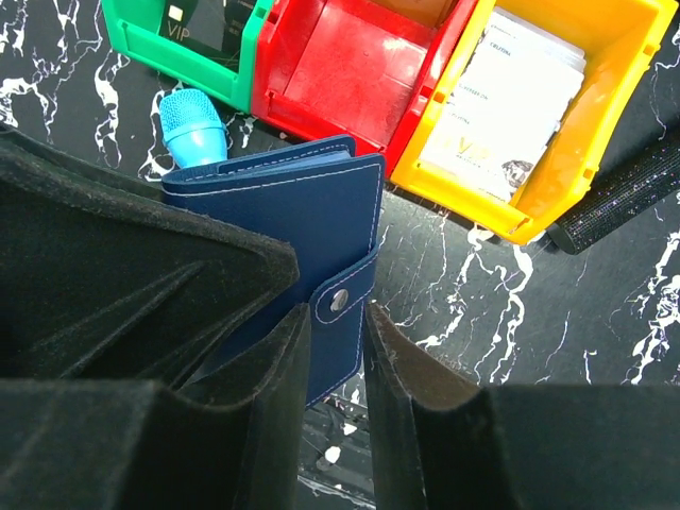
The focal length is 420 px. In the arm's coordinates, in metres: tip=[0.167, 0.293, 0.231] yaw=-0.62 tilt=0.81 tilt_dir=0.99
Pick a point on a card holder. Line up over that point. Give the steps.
Card holder: at (308, 196)
Going straight down, the gripper lands at: (337, 311)
Error right in the picture ≈ -0.008 m
Error up in the picture ≈ 0.040 m
Picture right, in the arm's axes = (cos(yaw), sin(yaw)) = (cos(-0.62), sin(-0.62)) = (0.814, -0.581)
Picture up, in the arm's axes = (-sin(yaw), cos(yaw)) = (0.581, 0.814)
Move = error right × picture right + error up × picture up = -0.008 × (0.814, -0.581) + 0.040 × (0.581, 0.814) = (0.017, 0.037) m
Goal = tip + move = (0.167, 0.293) + (0.017, 0.037) = (0.184, 0.330) m
Length of the move = √(0.017² + 0.037²) = 0.041 m
Lined up before the move (within 0.02 m)? 0.041 ≥ 0.02, so no
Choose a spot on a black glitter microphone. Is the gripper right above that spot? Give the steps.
Black glitter microphone: at (648, 177)
Going straight down, the gripper lands at: (337, 311)
Error right in the picture ≈ 0.231 m
Error up in the picture ≈ 0.075 m
Picture right, in the arm's axes = (cos(yaw), sin(yaw)) = (cos(-0.62), sin(-0.62)) = (0.814, -0.581)
Picture up, in the arm's axes = (-sin(yaw), cos(yaw)) = (0.581, 0.814)
Move = error right × picture right + error up × picture up = 0.231 × (0.814, -0.581) + 0.075 × (0.581, 0.814) = (0.232, -0.073) m
Goal = tip + move = (0.167, 0.293) + (0.232, -0.073) = (0.399, 0.220) m
Length of the move = √(0.232² + (-0.073)²) = 0.243 m
Lined up (within 0.02 m)? 0.243 ≥ 0.02, so no
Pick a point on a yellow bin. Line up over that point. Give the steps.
Yellow bin: at (619, 32)
Going straight down, the gripper lands at: (337, 311)
Error right in the picture ≈ 0.197 m
Error up in the picture ≈ 0.179 m
Picture right, in the arm's axes = (cos(yaw), sin(yaw)) = (cos(-0.62), sin(-0.62)) = (0.814, -0.581)
Picture up, in the arm's axes = (-sin(yaw), cos(yaw)) = (0.581, 0.814)
Move = error right × picture right + error up × picture up = 0.197 × (0.814, -0.581) + 0.179 × (0.581, 0.814) = (0.264, 0.031) m
Goal = tip + move = (0.167, 0.293) + (0.264, 0.031) = (0.431, 0.324) m
Length of the move = √(0.264² + 0.031²) = 0.266 m
Lined up before the move (within 0.02 m)? 0.266 ≥ 0.02, so no
